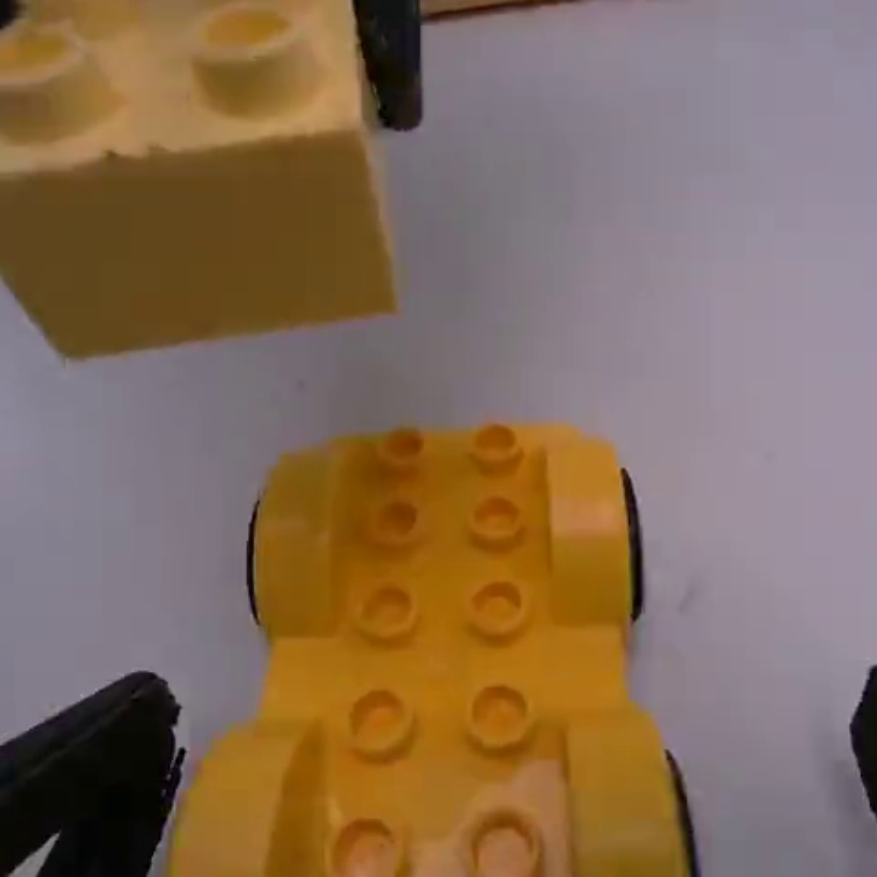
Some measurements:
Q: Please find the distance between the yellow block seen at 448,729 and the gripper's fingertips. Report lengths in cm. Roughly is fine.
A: about 1 centimetre
